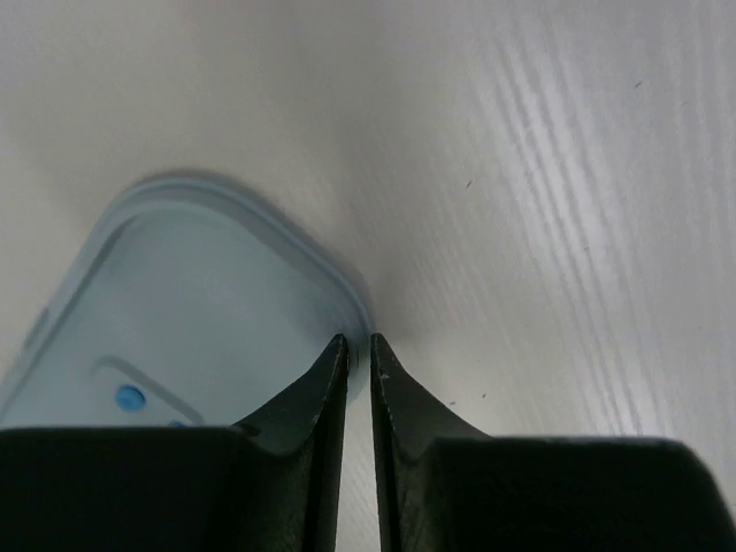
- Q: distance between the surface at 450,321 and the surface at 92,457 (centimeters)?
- 12.1cm.
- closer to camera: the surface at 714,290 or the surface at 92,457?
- The surface at 92,457.
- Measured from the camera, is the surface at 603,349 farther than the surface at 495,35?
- Yes.
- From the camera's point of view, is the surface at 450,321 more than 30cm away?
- No.
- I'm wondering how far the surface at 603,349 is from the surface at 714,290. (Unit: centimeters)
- 3.5cm.
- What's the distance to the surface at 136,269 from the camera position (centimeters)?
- 14.9cm.
